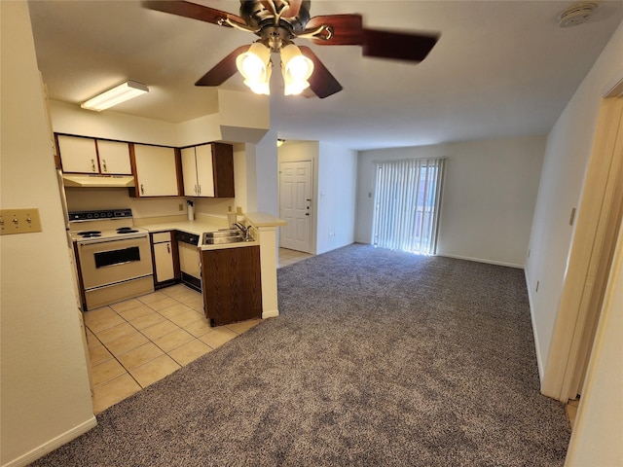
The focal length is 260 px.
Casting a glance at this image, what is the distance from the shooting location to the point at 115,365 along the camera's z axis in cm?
206

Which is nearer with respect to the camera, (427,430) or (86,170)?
(427,430)

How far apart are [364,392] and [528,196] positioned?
4497 mm

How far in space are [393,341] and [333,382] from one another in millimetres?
813

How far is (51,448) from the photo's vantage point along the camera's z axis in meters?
1.39

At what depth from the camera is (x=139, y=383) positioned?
1.87 metres

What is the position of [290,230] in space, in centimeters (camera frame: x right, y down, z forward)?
(-47, -8, 572)

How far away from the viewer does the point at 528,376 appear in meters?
1.98

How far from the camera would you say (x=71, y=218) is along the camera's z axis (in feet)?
9.86

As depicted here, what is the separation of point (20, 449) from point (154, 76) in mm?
2543

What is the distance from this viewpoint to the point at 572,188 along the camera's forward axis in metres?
1.92

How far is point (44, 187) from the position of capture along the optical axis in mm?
1265

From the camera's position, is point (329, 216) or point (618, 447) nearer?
point (618, 447)

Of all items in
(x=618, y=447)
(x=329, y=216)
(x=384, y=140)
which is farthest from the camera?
(x=329, y=216)

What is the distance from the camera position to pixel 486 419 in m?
1.61

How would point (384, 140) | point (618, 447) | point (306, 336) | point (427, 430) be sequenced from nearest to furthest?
point (618, 447) < point (427, 430) < point (306, 336) < point (384, 140)

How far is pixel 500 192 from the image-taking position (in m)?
4.54

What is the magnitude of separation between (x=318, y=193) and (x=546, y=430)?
432cm

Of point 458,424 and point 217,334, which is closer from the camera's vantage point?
point 458,424

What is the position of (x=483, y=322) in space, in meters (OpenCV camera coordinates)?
(1.84, 0.96, 2.75)

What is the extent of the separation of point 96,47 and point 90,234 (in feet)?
6.98

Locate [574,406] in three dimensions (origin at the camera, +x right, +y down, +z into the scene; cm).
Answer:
(175, 115, 170)

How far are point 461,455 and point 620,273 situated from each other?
1.21 meters
